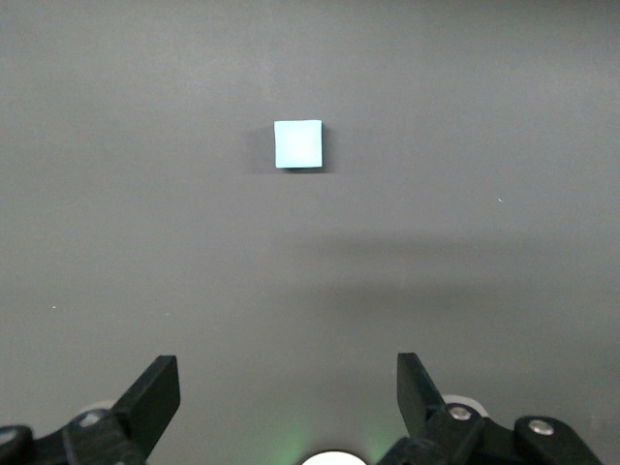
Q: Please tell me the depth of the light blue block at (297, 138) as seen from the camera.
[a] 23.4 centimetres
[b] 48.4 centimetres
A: b
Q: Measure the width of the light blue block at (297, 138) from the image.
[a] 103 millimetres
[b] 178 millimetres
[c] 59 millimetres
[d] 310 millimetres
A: c
